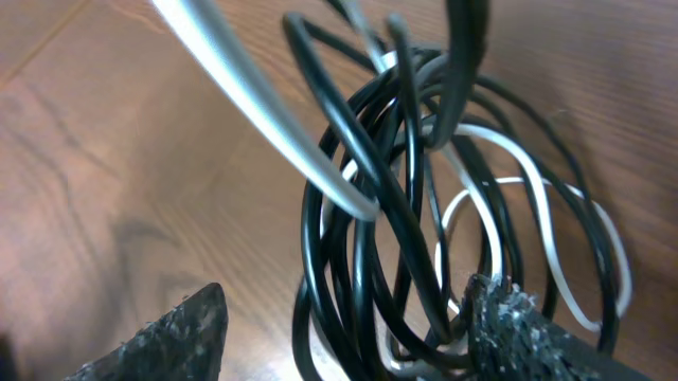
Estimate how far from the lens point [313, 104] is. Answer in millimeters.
339 mm

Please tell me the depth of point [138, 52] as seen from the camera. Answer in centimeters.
49.7 cm

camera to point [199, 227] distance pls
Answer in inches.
12.8 in

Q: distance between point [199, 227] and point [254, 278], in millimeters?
84 mm

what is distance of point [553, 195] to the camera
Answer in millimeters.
230 mm

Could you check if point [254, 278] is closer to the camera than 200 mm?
No

